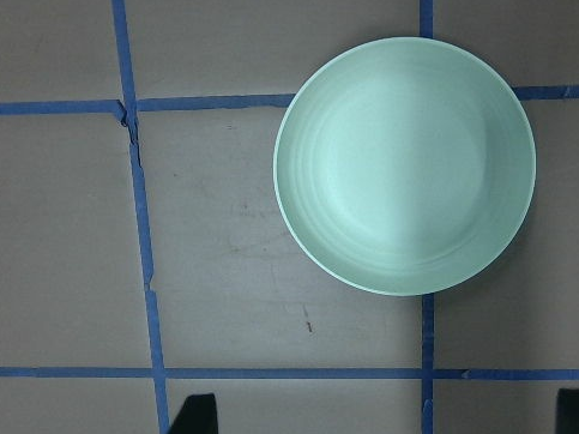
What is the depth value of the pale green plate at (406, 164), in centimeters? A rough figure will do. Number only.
45
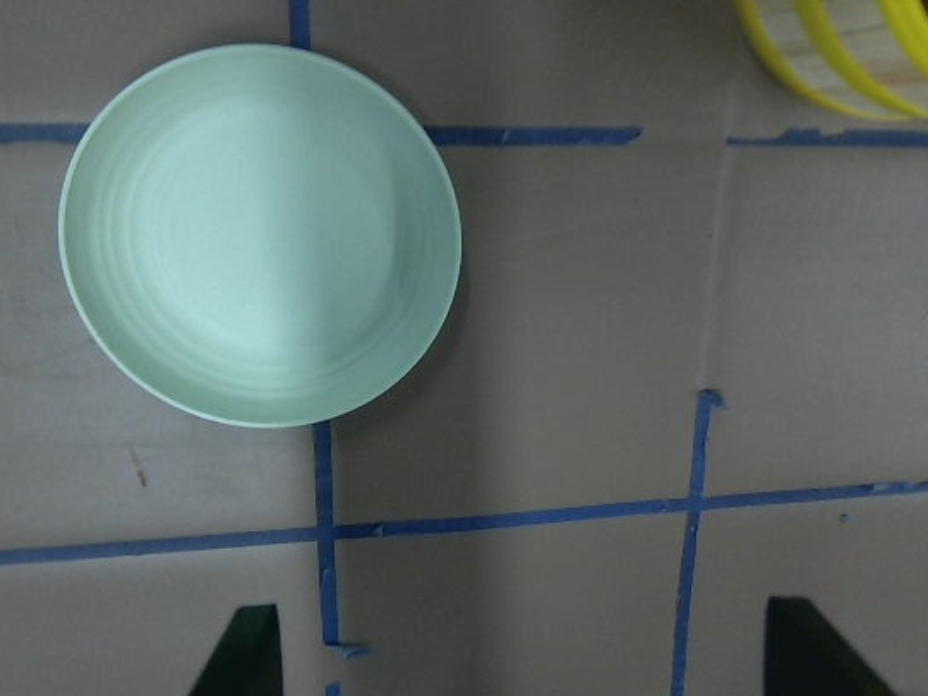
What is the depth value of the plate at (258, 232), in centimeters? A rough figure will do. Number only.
43
